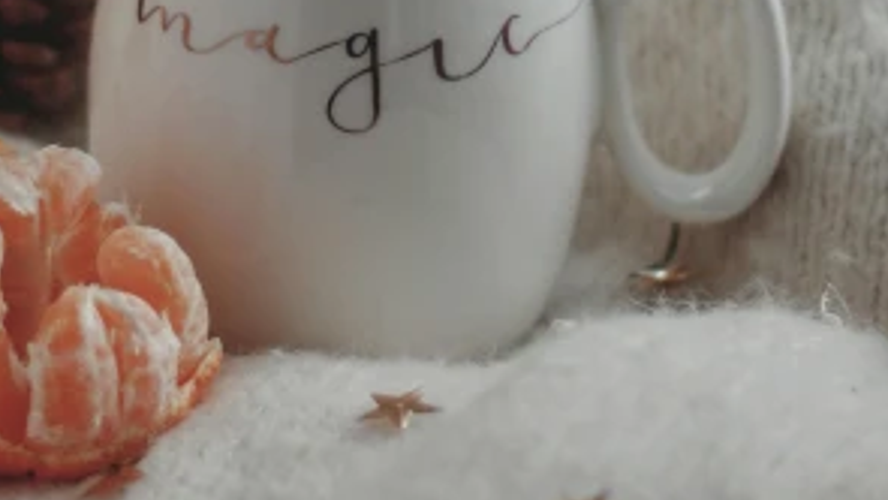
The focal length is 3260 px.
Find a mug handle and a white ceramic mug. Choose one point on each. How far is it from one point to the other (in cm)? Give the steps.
Mug handle: pixel (757, 67), depth ≈ 59.0 cm
White ceramic mug: pixel (386, 70), depth ≈ 54.4 cm
Offset across the image ≈ 6.8 cm
Depth offset = 59.0 - 54.4 = 4.6 cm
Distance = sqrt(offset across the image^2 + depth offset^2) = sqrt(6.8^2 + 4.6^2) = 8.2 cm
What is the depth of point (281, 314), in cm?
55.4
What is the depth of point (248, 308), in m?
0.556
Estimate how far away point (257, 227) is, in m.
0.550
